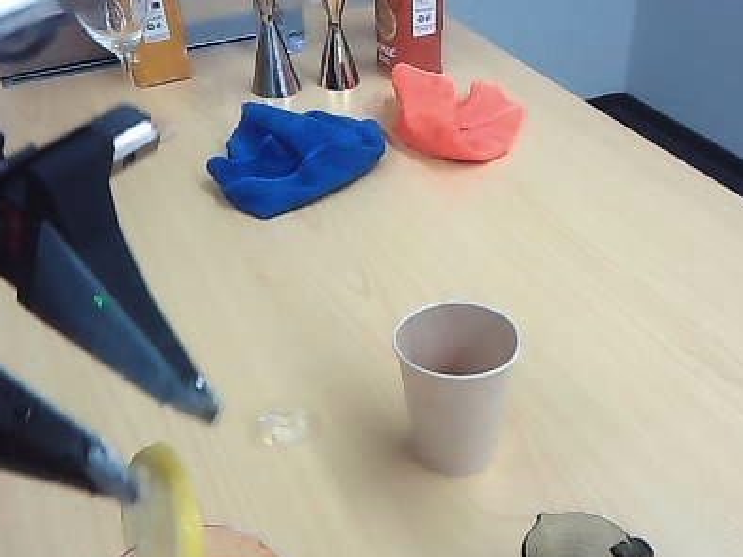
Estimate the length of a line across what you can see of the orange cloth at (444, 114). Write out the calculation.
Physical span ≈ 13.0 cm
Opposite edges: (399, 105), (517, 130)
Span in pixels = √((517 - 399)² + (130 - 105)²) = 121 px
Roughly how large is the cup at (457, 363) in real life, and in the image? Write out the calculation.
Physical span ≈ 10.9 cm
Opposite edges: (457, 303), (457, 474)
Span in pixels = 474 - 303 = 171 px
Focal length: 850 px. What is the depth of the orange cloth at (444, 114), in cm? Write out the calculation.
Depth = focal length · physical span / span in pixels = 850 · 13.0 / 121 = 91.3 cm
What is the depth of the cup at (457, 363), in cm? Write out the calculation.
Depth = focal length · physical span / span in pixels = 850 · 10.9 / 171 = 54.2 cm
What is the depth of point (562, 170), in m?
0.868
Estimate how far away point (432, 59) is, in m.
1.058
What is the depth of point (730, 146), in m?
2.443
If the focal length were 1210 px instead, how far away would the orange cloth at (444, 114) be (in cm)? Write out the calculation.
Depth = focal length · physical span / span in pixels = 1210 · 13.0 / 121 = 130.0 cm
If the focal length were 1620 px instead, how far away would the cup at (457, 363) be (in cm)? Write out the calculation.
Depth = focal length · physical span / span in pixels = 1620 · 10.9 / 171 = 103.3 cm
